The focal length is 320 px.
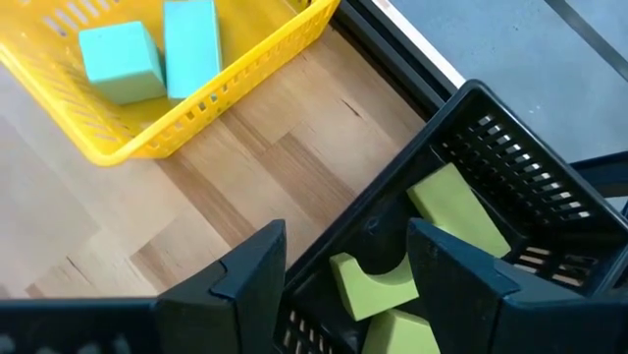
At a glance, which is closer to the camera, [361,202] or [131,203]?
[361,202]

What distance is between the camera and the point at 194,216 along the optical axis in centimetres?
18.0

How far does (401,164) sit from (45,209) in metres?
0.190

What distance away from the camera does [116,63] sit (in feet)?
0.515

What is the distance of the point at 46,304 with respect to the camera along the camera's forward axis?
0.036 meters

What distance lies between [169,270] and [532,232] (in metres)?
0.214

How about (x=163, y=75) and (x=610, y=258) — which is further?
(x=163, y=75)

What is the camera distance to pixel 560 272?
0.537 feet

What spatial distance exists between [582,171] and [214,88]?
272 mm

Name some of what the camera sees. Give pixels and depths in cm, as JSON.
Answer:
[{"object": "black bin", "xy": [471, 129], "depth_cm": 17.5}]

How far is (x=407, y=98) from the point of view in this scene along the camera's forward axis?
0.204 meters

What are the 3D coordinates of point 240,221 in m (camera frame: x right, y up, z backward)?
(-0.045, -0.025, -0.183)

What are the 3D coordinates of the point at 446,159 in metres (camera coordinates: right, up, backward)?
(0.080, 0.012, -0.201)

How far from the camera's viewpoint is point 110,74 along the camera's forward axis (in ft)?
0.510

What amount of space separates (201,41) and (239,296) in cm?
16.1

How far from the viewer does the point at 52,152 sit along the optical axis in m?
0.177

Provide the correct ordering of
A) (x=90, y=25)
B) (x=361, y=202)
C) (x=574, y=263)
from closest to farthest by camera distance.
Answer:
(x=361, y=202)
(x=574, y=263)
(x=90, y=25)

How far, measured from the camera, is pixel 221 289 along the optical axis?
0.202 ft
